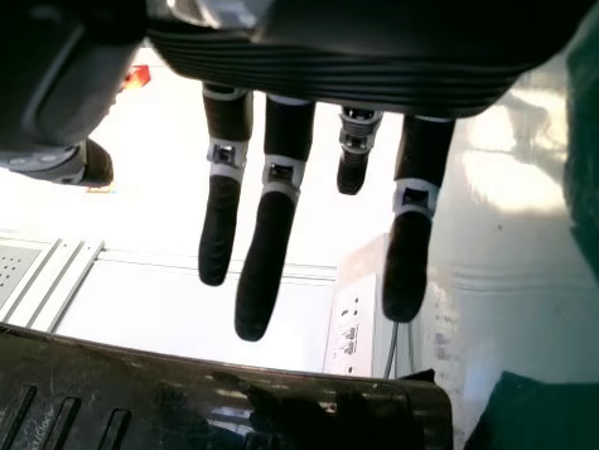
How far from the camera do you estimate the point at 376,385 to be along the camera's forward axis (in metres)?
0.132

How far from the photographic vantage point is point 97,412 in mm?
126

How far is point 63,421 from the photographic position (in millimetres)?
122

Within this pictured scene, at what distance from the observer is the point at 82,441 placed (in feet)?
0.387

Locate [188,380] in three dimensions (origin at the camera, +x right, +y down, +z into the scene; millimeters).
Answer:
(-34, 48, 136)

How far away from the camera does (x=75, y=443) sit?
0.117m

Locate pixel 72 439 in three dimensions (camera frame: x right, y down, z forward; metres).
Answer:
(-0.067, 0.064, 0.118)

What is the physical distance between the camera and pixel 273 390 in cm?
13.2

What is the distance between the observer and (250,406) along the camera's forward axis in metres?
0.128

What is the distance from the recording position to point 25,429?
11.9cm

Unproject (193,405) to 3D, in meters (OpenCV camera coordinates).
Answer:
(-0.031, 0.053, 0.128)

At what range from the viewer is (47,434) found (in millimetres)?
119
